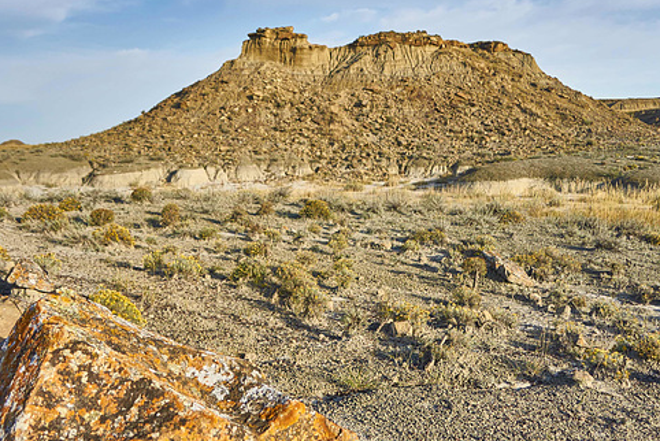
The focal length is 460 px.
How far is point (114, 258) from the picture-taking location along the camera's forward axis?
954 cm

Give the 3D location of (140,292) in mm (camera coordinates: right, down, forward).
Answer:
(-2916, 1104, 7449)

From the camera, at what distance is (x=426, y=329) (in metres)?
6.30

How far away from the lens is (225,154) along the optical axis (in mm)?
37414

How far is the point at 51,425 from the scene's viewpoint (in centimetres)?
230

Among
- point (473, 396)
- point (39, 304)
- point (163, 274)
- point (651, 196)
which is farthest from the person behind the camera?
point (651, 196)

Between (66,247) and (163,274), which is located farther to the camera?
(66,247)

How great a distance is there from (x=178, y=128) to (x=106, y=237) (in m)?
34.5

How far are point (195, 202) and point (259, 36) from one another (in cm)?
3874

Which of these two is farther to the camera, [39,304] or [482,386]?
[482,386]

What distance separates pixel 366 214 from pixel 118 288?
981cm

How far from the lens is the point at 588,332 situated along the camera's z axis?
634 centimetres

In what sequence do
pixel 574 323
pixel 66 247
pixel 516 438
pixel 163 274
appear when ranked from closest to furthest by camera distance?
pixel 516 438 → pixel 574 323 → pixel 163 274 → pixel 66 247

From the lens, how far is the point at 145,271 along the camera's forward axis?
871cm

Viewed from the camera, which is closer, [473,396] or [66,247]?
[473,396]

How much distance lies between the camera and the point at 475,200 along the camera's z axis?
66.6ft

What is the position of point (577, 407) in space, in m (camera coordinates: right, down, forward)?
(2.42, 1.83, 4.38)

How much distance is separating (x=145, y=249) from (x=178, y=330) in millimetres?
4794

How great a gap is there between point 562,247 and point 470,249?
8.91 feet

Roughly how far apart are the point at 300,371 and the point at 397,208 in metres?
12.6

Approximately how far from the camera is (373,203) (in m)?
18.4

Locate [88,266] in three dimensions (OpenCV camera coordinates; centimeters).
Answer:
(-440, 83, 889)

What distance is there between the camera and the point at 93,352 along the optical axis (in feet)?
8.27
